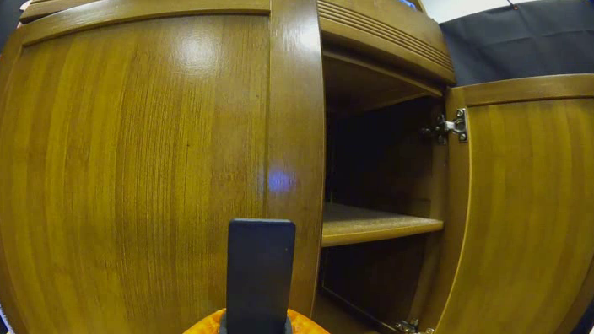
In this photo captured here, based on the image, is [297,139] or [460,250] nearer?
[297,139]

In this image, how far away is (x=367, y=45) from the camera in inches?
11.00

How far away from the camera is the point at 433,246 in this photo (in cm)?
36.8

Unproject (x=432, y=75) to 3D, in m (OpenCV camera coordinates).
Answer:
(0.200, -0.150, 0.335)

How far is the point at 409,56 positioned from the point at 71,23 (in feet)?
1.231

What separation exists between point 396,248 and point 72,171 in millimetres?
481

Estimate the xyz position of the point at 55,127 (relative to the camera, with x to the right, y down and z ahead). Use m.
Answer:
(-0.170, -0.037, 0.134)

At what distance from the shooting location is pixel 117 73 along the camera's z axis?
0.144m

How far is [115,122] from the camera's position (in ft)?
0.472

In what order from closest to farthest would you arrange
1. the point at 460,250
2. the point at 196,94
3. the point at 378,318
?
the point at 196,94, the point at 460,250, the point at 378,318

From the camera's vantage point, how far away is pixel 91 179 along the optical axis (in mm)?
139

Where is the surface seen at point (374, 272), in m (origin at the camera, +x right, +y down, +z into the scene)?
(0.163, 0.235, 0.489)

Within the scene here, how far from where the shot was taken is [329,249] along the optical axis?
2.103 feet

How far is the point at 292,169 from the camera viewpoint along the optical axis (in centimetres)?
16.1

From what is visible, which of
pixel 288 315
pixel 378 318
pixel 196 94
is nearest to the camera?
pixel 288 315

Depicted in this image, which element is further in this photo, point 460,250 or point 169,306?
point 460,250

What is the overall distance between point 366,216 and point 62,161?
39.4cm

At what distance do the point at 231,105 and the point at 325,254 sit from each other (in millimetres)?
585

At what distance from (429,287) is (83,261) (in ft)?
1.481

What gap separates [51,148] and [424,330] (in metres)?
0.551

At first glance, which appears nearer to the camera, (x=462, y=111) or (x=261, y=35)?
(x=261, y=35)

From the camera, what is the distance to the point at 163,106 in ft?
0.491

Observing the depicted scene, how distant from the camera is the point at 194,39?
0.154 meters
